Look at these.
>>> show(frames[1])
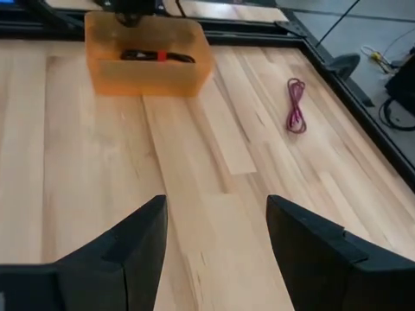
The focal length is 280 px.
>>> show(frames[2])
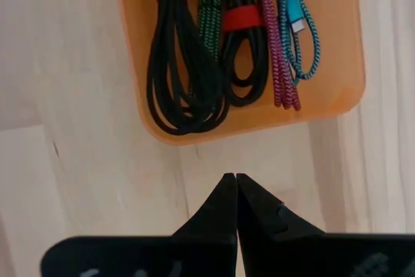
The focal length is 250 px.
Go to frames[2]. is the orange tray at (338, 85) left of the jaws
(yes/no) no
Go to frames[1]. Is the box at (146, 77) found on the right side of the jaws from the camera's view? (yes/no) no
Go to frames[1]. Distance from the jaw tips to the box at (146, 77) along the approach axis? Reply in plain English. Along the gripper's pointing direction, the box at (146, 77) lies ahead of the fingertips by 12.7 inches.
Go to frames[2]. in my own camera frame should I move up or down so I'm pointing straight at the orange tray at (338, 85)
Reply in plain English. Pointing the TCP at the orange tray at (338, 85) means moving it in the image up.
